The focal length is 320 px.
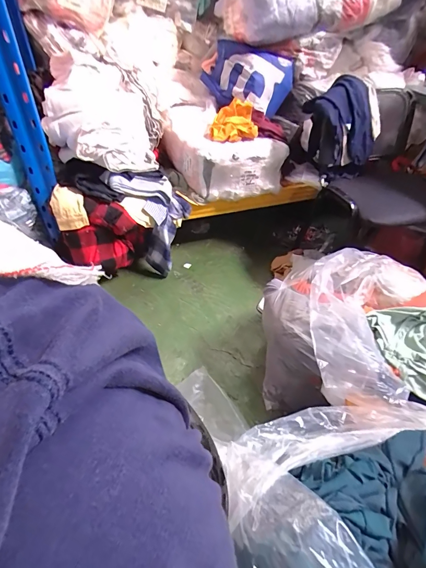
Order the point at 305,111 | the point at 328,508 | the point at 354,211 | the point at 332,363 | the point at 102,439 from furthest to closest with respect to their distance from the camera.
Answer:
the point at 305,111
the point at 354,211
the point at 332,363
the point at 328,508
the point at 102,439

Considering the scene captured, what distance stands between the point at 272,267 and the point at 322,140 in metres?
0.608

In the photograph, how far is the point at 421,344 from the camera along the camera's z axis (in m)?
0.889

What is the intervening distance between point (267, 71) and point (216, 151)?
0.483 metres

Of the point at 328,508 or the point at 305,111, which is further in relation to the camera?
the point at 305,111

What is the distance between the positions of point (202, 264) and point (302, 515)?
3.976ft

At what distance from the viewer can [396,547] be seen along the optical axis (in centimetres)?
38.4

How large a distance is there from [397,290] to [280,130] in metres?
0.915

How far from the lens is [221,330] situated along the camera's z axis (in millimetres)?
1282

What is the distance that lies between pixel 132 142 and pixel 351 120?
88.9 cm

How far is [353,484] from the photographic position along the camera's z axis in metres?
0.428

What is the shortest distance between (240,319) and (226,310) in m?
0.076

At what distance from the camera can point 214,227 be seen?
1781 mm

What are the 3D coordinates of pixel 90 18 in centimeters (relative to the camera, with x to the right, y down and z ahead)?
(-54.2, -117.7, 141.6)

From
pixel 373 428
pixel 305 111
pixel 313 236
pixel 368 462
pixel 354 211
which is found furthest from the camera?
pixel 313 236

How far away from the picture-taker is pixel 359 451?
512 millimetres

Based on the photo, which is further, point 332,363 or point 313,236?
point 313,236

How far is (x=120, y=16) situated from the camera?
157.4 centimetres

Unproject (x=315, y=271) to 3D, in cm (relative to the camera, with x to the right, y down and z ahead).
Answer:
(32.0, -4.0, 99.9)

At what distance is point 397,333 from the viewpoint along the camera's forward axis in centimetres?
92.2

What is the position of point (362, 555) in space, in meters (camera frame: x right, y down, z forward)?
(0.166, 0.302, 0.355)

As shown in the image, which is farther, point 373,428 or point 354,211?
point 354,211

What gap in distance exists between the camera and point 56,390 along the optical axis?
0.099 m
